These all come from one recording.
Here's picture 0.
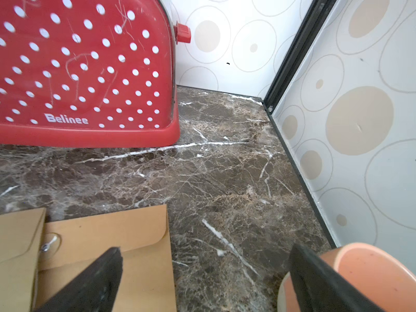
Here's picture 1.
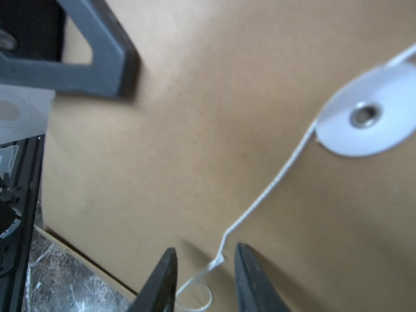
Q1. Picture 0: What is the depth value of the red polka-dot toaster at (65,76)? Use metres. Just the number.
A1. 0.177

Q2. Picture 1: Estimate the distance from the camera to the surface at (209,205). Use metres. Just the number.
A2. 0.080

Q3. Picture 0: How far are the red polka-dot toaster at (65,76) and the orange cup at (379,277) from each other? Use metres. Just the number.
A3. 0.330

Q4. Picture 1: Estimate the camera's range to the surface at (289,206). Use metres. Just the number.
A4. 0.065

